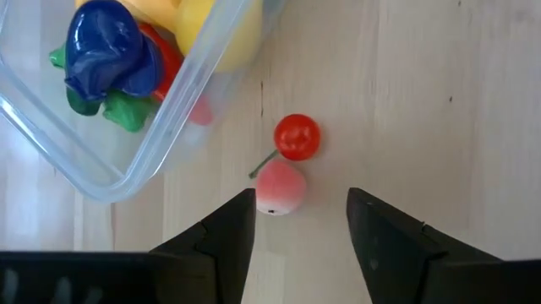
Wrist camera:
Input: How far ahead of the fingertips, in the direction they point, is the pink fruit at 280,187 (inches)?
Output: Around 1.2 inches
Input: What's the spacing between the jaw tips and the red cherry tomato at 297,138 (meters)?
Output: Around 0.044 meters
